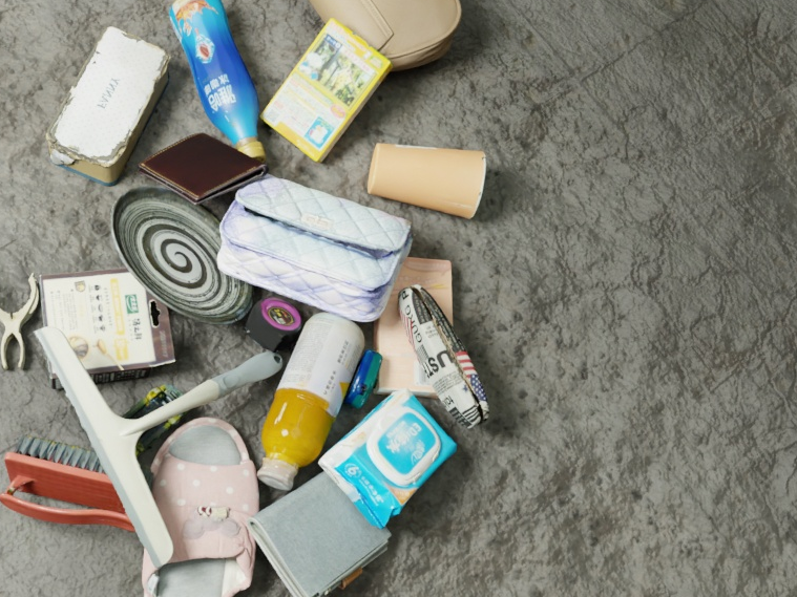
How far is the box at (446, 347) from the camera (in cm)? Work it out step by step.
Opposite edges: (407, 286), (477, 426)
True span ≈ 16.3 cm
Apparent span = √((477 - 407)² + (426 - 286)²) = 157 px
Focal length ≈ 960 px
Distance from the camera = focal length · true span / apparent span = 960 · 16.3 / 157 = 99.7 cm
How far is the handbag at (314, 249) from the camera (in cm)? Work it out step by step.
Opposite edges: (223, 217), (397, 275)
True span ≈ 19.5 cm
Apparent span = √((397 - 223)² + (275 - 217)²) = 183 px
Distance from the camera = focal length · true span / apparent span = 960 · 19.5 / 183 = 102.3 cm
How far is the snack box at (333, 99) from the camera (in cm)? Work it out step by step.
Opposite edges: (363, 39), (287, 140)
True span ≈ 14.5 cm
Apparent span = √((363 - 287)² + (140 - 39)²) = 126 px
Distance from the camera = focal length · true span / apparent span = 960 · 14.5 / 126 = 110.5 cm
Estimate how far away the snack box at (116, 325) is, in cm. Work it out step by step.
Opposite edges: (42, 324), (171, 324)
True span ≈ 13.3 cm
Apparent span = 171 - 42 = 129 px
Distance from the camera = focal length · true span / apparent span = 960 · 13.3 / 129 = 99.0 cm
